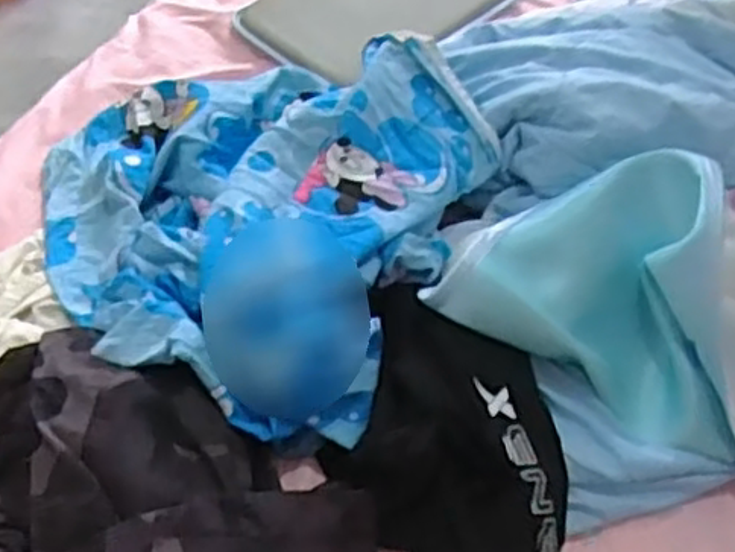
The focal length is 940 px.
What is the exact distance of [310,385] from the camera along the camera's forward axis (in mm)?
800

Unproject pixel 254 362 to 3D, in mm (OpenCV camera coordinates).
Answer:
(-95, 72, 783)

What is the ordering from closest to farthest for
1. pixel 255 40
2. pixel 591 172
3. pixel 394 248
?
pixel 394 248 < pixel 591 172 < pixel 255 40

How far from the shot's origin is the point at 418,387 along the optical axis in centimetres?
82.9

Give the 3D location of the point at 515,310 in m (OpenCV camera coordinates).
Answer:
(0.135, 0.032, 0.860)

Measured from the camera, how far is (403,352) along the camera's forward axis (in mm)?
842

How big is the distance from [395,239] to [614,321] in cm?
23.2

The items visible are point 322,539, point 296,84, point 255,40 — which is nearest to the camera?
point 322,539

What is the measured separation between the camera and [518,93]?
1.01m

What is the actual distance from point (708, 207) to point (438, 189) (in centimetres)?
25.5

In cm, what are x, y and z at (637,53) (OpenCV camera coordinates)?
(30.7, -25.3, 107.1)

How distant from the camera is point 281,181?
0.95m

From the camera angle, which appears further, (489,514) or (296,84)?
(296,84)

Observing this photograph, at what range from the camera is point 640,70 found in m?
1.05

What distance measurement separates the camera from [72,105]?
1.17 m

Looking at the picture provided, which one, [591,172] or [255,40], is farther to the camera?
[255,40]

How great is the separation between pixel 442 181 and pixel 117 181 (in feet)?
1.11

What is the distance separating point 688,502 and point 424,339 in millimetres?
284

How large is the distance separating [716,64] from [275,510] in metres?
0.75

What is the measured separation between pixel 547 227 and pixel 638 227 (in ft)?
0.34

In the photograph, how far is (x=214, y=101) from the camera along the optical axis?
3.410ft

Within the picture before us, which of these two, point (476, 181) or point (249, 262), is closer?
point (249, 262)

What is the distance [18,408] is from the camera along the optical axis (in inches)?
31.17
